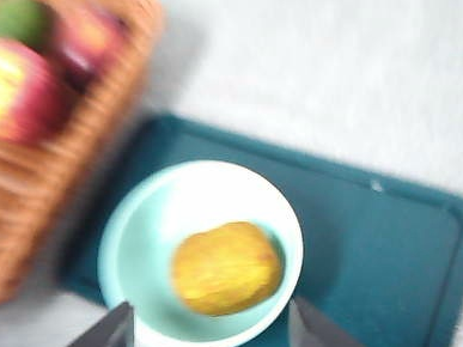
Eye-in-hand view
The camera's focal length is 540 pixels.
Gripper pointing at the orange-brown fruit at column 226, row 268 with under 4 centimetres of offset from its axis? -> No.
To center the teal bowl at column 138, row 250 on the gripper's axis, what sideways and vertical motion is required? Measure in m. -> To line the gripper up with the teal bowl at column 138, row 250 in its own frame, it should move 0.048 metres to the left and 0.096 metres down.
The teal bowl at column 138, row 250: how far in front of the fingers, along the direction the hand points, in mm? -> 214 millimetres ahead.
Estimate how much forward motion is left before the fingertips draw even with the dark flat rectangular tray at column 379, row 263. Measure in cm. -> I'd say 21.1 centimetres.
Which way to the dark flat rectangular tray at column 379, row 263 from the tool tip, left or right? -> That's right.
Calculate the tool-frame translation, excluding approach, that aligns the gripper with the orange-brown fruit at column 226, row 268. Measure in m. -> Aligning the claw with the orange-brown fruit at column 226, row 268 in the gripper's frame takes 0.010 metres to the right and 0.093 metres down.
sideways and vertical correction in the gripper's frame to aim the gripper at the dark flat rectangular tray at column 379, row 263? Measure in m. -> It's 0.112 metres to the right and 0.104 metres down.
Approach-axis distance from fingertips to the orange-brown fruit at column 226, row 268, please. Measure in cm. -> About 18.5 centimetres along the axis.
